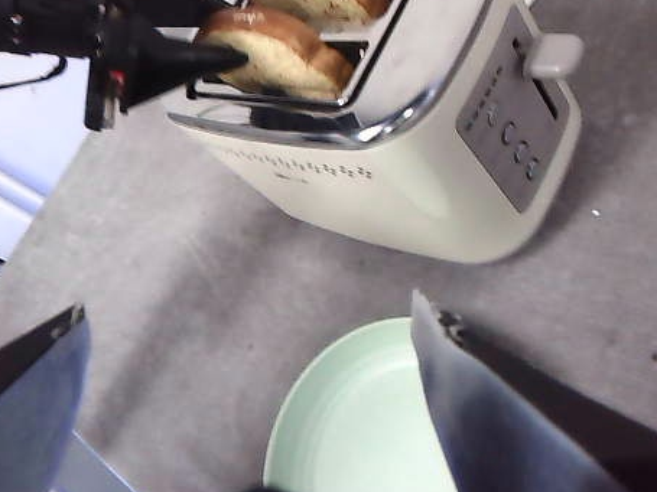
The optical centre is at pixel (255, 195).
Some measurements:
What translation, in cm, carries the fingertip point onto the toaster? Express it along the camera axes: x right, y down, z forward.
(10.0, -4.7, 22.4)

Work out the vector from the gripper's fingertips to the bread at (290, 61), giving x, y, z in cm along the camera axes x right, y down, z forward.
(2.1, -10.5, 24.6)

